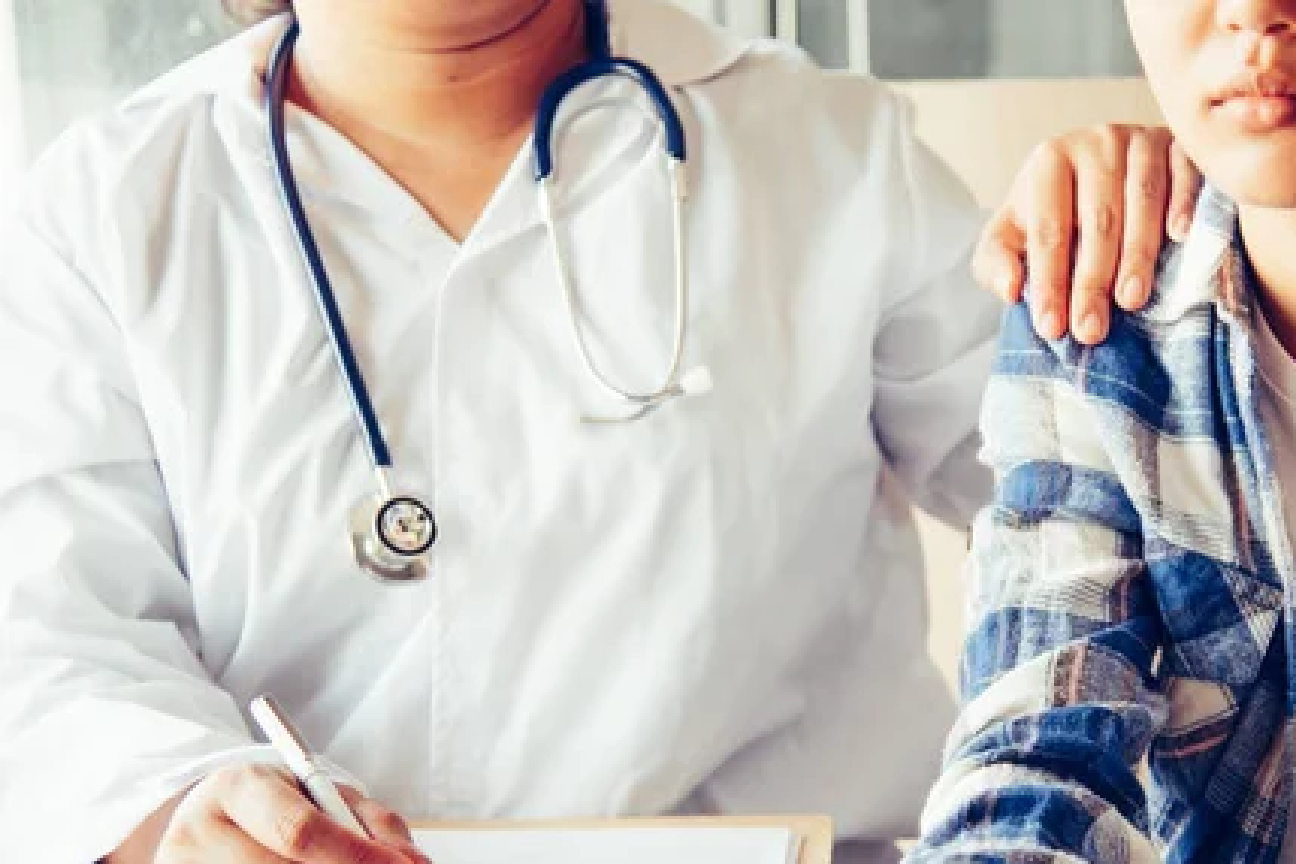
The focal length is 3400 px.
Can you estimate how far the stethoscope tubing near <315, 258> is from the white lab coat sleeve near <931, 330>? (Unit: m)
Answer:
roughly 0.29 m
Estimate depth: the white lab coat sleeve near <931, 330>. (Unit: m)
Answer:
roughly 1.58 m
